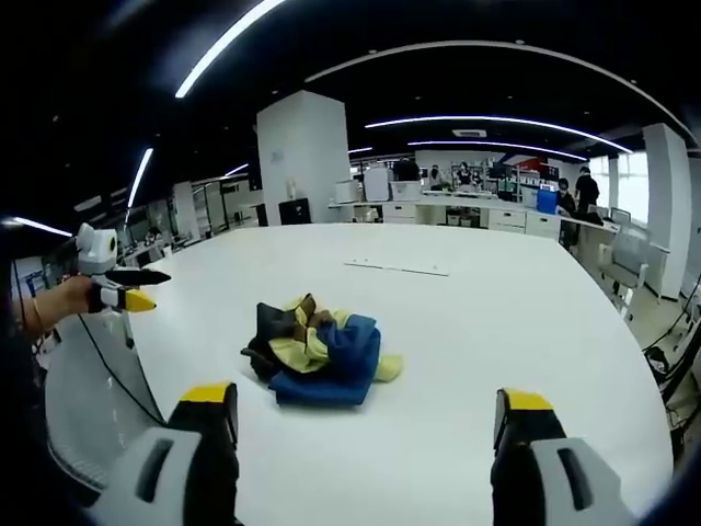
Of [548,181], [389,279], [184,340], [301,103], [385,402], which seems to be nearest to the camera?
[385,402]

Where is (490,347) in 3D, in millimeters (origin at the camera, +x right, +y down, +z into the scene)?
(183, 93, 284)

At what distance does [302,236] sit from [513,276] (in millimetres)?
948

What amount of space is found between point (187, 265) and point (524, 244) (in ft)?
4.91

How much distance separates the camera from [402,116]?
3.81 m

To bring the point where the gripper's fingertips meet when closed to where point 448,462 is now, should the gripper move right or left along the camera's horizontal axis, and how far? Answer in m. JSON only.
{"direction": "right", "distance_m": 0.066}

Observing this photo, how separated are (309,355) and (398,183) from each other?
7.778 ft

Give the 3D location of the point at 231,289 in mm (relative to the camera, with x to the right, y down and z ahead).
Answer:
(-357, 19, 563)

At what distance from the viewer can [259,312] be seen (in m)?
0.28

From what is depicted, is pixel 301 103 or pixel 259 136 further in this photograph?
pixel 259 136

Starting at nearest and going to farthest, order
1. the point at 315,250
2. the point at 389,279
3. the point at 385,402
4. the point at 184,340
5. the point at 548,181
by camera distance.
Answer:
the point at 385,402 → the point at 184,340 → the point at 389,279 → the point at 315,250 → the point at 548,181

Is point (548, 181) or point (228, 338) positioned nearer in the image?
point (228, 338)

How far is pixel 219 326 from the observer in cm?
39.4

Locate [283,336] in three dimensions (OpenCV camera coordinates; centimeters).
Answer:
(-9.8, 6.8, 27.3)

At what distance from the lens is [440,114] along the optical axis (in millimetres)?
3523

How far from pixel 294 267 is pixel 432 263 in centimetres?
39.8

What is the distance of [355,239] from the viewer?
924 mm

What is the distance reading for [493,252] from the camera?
65.7cm

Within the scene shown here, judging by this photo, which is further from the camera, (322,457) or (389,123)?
(389,123)

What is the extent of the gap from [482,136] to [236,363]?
21.982ft

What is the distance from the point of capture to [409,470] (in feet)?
0.49

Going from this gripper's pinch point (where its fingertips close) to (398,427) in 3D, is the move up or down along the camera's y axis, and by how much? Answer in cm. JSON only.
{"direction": "down", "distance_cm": 8.9}

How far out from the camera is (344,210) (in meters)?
3.03

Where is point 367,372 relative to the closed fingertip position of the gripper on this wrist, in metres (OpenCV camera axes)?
(-0.005, 0.046, 0.122)

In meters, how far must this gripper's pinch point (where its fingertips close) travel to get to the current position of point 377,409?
0.12

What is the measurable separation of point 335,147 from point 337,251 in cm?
282.9

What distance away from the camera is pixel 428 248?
2.421 ft
